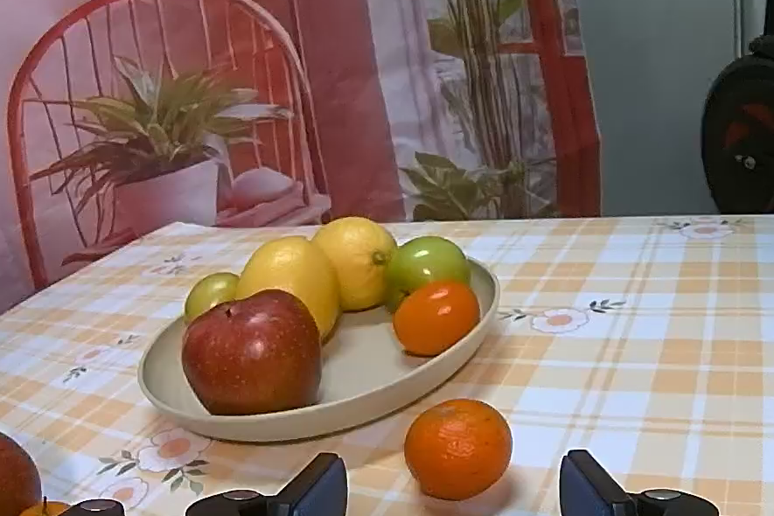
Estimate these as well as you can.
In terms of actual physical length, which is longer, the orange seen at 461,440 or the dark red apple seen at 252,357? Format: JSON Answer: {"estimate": "dark red apple"}
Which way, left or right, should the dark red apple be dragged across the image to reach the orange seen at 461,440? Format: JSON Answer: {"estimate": "right"}
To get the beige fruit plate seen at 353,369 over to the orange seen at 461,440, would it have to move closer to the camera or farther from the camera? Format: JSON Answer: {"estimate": "closer"}
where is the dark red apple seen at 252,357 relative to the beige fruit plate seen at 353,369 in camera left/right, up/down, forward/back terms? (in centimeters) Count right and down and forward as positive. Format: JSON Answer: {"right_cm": -3.0, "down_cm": -1.1, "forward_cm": -7.6}
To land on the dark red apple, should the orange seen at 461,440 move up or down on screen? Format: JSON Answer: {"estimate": "up"}
